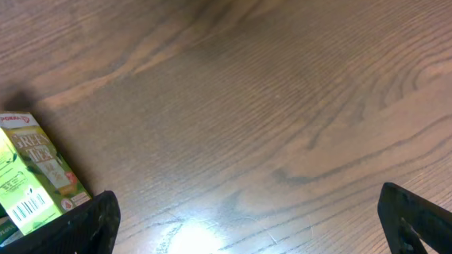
The along-axis distance from the fingertips to the juice box at [37, 189] works out to 0.113 metres.
The left/right gap between the gripper fingers and the juice box at [37, 189] measures 0.190 metres to the left.
